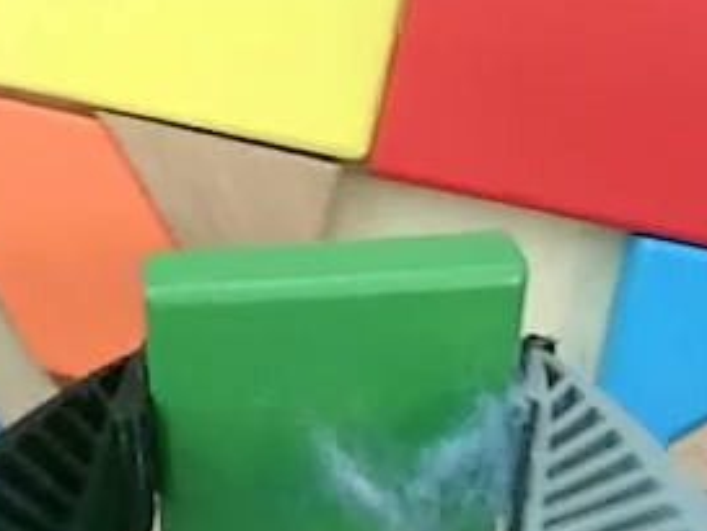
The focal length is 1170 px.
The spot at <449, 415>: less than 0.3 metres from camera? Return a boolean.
true
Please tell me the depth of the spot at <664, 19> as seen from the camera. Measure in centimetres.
Roughly 14.8 centimetres.
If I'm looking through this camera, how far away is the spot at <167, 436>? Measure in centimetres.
It's about 11.8 centimetres away.
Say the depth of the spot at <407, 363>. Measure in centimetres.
The depth is 11.3 centimetres.
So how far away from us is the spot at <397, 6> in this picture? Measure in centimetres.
I'd say 14.9 centimetres.
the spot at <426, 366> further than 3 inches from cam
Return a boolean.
true
